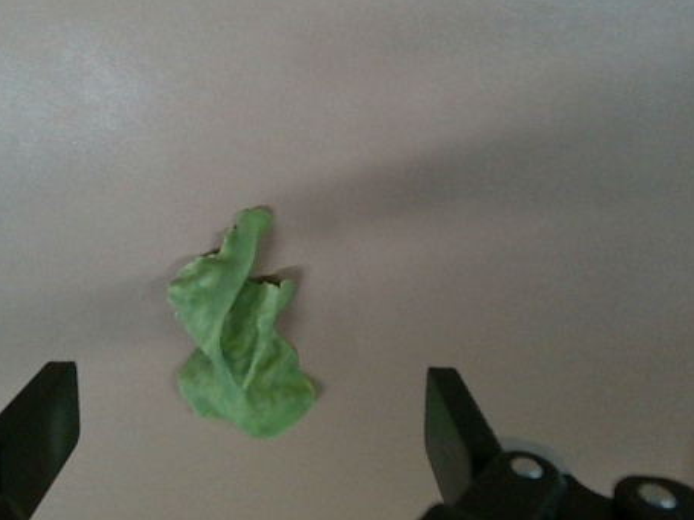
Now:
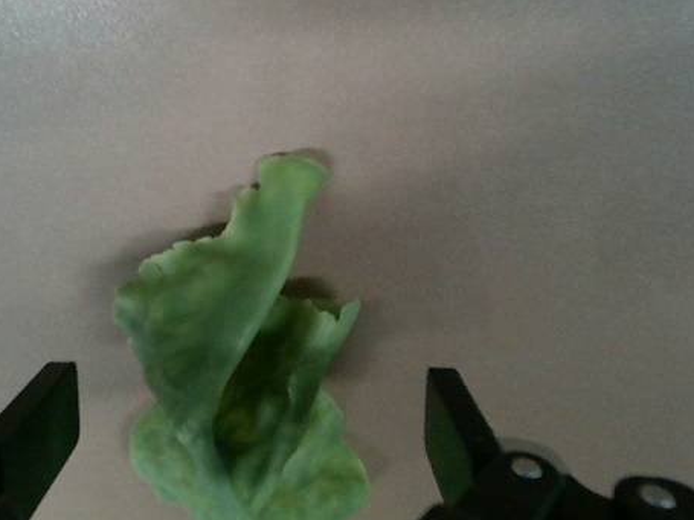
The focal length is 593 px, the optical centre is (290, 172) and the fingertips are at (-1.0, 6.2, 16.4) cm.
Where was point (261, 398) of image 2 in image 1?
[244, 333]
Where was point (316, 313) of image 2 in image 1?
[267, 285]
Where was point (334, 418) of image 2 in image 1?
[291, 356]
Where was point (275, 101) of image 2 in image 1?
[241, 183]
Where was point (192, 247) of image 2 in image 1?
[205, 259]
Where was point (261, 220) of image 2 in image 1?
[237, 243]
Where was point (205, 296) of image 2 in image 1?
[211, 282]
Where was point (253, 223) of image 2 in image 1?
[234, 244]
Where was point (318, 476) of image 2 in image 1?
[282, 386]
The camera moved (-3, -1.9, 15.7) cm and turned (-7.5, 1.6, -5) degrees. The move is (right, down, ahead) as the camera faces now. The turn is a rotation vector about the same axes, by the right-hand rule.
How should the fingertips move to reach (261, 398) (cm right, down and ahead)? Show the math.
Same point in image 1: (244, 333)
Lens distortion: small
With the camera's turn undone = (244, 333) rotated by (7.5, -1.6, 5) degrees = (218, 247)
Disparity in y = 247 − 398 = -151 px
Pixels from centre = 247 − 172 = 75 px
Depth = (focal length × move down − pixels from centre × move ahead) / disparity = (593 × (-1.9) − 75 × 15.7) / (-151) = (-1126.7 − 1177.5) / (-151) = -2304.2 / (-151) = 15.3 cm
Right of the camera = (x − centre x) × depth / focal length = (261 − 290) × 15.3 / 593 = -0.7 cm
Down from the camera = (y − centre y) × depth / focal length = (398 − 172) × 15.3 / 593 = 5.8 cm
Offset = (right, down, depth) − fingertips = (-0.7, 5.8, 15.3) − (-1.0, 6.2, 16.4) = (0.3, -0.4, -1.1) cm
Between the fingers? yes
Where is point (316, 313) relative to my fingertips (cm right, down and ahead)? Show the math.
Same point in image 1: (267, 285)
Lens distortion: small
With the camera's turn undone = (267, 285) rotated by (7.5, -1.6, 5) degrees = (245, 203)
Disparity in y = 203 − 313 = -110 px
Pixels from centre = 203 − 172 = 31 px
Depth = (focal length × move down − pixels from centre × move ahead) / disparity = (593 × (-1.9) − 31 × 15.7) / (-110) = (-1126.7 − 486.7) / (-110) = -1613.4 / (-110) = 14.7 cm
Right of the camera = (x − centre x) × depth / focal length = (316 − 290) × 14.7 / 593 = 0.6 cm
Down from the camera = (y − centre y) × depth / focal length = (313 − 172) × 14.7 / 593 = 3.5 cm
Offset = (right, down, depth) − fingertips = (0.6, 3.5, 14.7) − (-1.0, 6.2, 16.4) = (1.6, -2.7, -1.7) cm
Between the fingers? no
